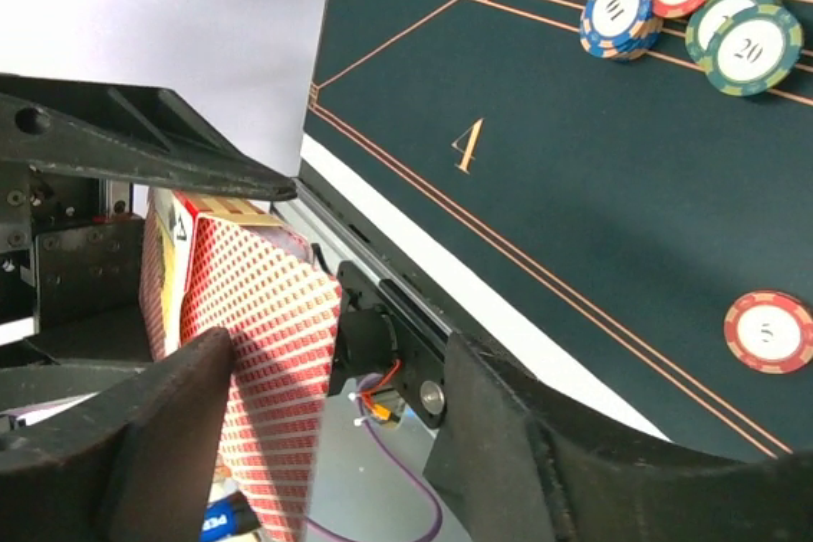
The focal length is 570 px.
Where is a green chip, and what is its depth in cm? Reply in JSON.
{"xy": [753, 51], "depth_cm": 25.9}
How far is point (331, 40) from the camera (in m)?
0.609
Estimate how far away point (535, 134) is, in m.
0.394
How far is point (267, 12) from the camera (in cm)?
62.9
